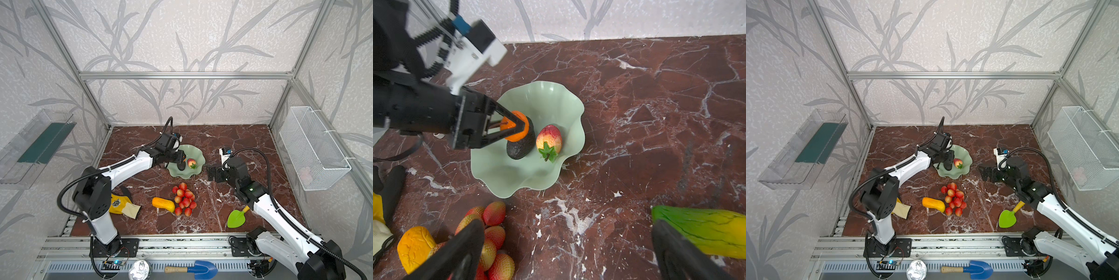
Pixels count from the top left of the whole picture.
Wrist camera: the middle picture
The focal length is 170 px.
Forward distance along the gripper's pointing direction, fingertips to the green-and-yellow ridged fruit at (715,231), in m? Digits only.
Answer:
0.062
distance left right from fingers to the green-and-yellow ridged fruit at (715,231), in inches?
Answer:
6.9 to the right
